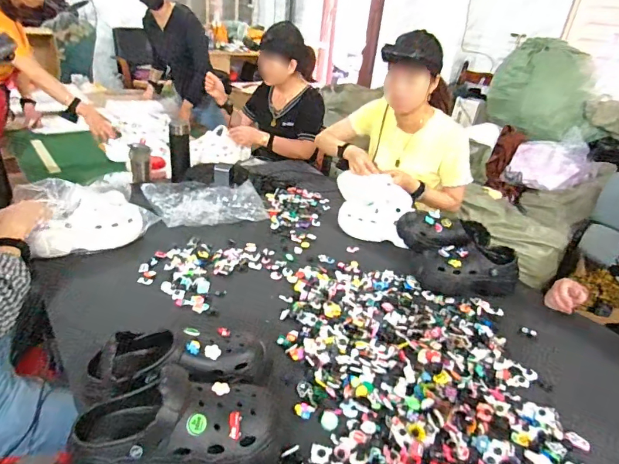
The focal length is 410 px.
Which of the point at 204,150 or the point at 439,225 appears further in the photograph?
the point at 204,150

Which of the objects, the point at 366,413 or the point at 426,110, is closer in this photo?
the point at 366,413

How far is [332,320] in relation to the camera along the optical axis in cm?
81.9

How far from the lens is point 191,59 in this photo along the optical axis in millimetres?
2252

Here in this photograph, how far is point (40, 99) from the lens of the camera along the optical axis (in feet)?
6.880

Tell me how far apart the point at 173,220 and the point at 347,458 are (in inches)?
31.22

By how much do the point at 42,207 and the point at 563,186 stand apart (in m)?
2.644

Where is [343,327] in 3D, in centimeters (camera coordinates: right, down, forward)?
(6.6, 18.7, 79.3)

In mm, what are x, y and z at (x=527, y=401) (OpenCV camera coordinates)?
(377, 293, 703)

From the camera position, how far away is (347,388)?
687mm

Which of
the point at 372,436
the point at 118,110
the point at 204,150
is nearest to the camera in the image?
the point at 372,436

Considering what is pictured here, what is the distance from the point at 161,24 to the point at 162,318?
1.950m

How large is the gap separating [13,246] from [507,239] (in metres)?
2.289

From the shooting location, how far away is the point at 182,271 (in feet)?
3.046

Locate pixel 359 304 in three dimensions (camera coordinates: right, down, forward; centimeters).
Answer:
(10.4, 15.2, 84.8)

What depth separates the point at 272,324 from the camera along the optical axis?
806 mm

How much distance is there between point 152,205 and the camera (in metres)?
1.177

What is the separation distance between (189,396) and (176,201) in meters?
0.795

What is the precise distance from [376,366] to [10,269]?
2.340 ft

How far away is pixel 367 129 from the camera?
57.69 inches

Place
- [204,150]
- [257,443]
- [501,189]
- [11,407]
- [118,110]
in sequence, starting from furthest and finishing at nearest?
1. [501,189]
2. [118,110]
3. [204,150]
4. [11,407]
5. [257,443]

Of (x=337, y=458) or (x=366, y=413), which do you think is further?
(x=366, y=413)

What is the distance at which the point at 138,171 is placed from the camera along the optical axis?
4.466ft
